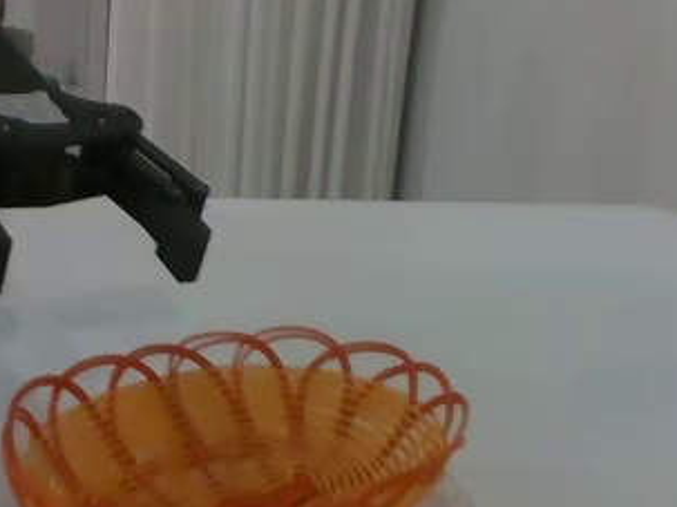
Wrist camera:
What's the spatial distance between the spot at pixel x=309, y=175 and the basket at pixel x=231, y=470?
The distance of the spot at pixel x=309, y=175 from the basket at pixel x=231, y=470 is about 1.164 metres.
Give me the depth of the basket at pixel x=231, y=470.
From the lens, the basket at pixel x=231, y=470 is about 0.508 metres away.
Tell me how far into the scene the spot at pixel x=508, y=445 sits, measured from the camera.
The camera is separated from the spot at pixel x=508, y=445 by 0.564 metres.
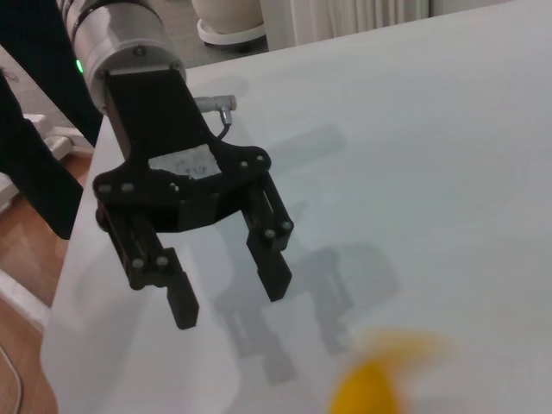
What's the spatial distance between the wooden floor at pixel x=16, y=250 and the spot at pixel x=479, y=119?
The distance of the wooden floor at pixel x=16, y=250 from the spot at pixel x=479, y=119 is about 1.451 metres.
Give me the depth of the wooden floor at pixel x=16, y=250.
From the lens, the wooden floor at pixel x=16, y=250 is about 1.548 metres away.
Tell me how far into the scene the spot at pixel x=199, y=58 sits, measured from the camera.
The camera is separated from the spot at pixel x=199, y=58 by 2.188 metres.
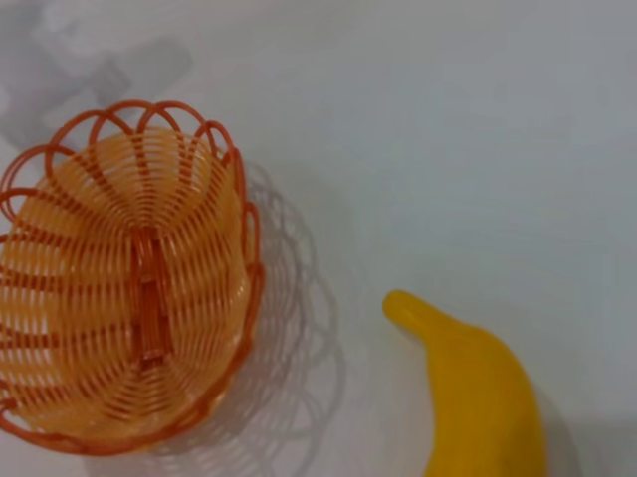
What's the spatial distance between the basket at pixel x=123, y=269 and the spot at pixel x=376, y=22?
The distance of the basket at pixel x=123, y=269 from the spot at pixel x=376, y=22 is about 0.224 metres.
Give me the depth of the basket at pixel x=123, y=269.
From the lens, the basket at pixel x=123, y=269 is about 0.293 metres away.
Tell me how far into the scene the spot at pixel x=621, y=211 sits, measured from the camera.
The camera is separated from the spot at pixel x=621, y=211 by 0.263 metres.
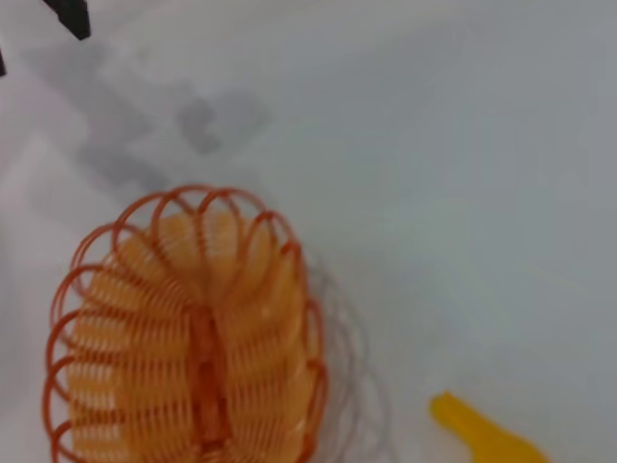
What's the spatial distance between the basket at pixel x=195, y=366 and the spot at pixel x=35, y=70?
The distance of the basket at pixel x=195, y=366 from the spot at pixel x=35, y=70 is about 0.339 metres.
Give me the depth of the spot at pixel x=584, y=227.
From the lens, the spot at pixel x=584, y=227 is about 0.347 metres away.
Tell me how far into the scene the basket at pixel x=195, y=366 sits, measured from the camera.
The camera is separated from the basket at pixel x=195, y=366 by 0.333 metres.
